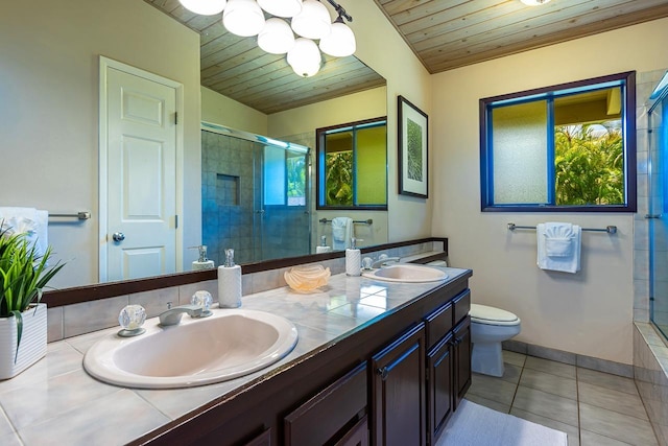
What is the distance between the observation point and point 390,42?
2.38 metres

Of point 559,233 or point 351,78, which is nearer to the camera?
point 351,78

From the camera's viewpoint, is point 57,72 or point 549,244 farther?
point 549,244

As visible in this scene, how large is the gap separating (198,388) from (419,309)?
0.90 m

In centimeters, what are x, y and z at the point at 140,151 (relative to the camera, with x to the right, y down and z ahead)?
(-59, -22, 100)

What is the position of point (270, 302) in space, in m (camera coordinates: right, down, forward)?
(-0.23, 0.29, 1.19)

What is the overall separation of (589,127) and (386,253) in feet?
6.07

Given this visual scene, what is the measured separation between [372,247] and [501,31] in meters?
1.86

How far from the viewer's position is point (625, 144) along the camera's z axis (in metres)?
2.29

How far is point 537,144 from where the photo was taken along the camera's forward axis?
270 centimetres

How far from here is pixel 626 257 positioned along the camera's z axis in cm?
229

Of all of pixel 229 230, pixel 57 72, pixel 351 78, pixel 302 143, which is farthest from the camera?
pixel 351 78

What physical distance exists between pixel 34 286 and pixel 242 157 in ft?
2.68

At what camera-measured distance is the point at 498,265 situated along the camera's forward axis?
9.09 ft

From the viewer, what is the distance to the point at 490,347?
2.30 meters

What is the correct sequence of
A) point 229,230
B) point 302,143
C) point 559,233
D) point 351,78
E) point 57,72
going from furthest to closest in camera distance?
1. point 559,233
2. point 351,78
3. point 302,143
4. point 229,230
5. point 57,72

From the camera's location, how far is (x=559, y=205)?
2.58 metres

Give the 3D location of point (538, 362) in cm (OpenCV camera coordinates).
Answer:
(156, 107, 251)

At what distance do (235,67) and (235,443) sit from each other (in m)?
1.32

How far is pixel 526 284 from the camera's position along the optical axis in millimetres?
2648

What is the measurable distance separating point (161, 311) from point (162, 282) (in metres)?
0.09

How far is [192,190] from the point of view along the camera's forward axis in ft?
3.74

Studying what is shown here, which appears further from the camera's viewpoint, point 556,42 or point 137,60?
point 556,42
